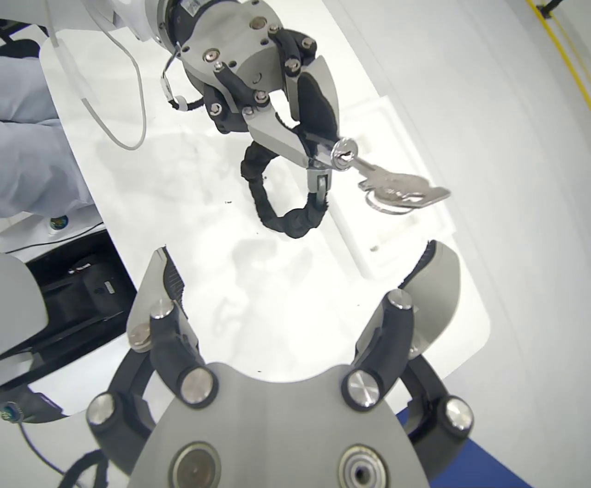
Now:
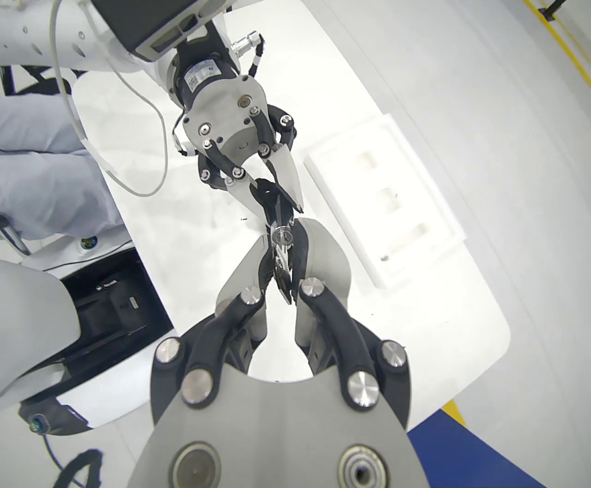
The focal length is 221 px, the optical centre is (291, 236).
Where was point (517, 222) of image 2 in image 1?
[499, 217]
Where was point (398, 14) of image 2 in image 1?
out of view
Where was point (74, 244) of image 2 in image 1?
[43, 224]
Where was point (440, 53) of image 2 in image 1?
[438, 41]
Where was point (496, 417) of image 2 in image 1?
[467, 401]
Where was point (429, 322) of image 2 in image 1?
hidden
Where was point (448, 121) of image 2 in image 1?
[440, 112]
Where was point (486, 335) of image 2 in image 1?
[468, 326]
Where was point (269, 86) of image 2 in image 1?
hidden
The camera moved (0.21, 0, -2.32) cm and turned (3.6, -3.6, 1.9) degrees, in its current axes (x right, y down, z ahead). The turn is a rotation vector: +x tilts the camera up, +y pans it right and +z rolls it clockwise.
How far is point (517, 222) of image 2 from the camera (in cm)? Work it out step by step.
Same point in image 1: (499, 217)
Lens distortion: too large to triangulate
Depth ≈ 115.4 cm
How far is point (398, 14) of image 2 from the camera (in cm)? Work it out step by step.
Same point in image 1: out of view, so can't triangulate
Depth ≈ 128.7 cm
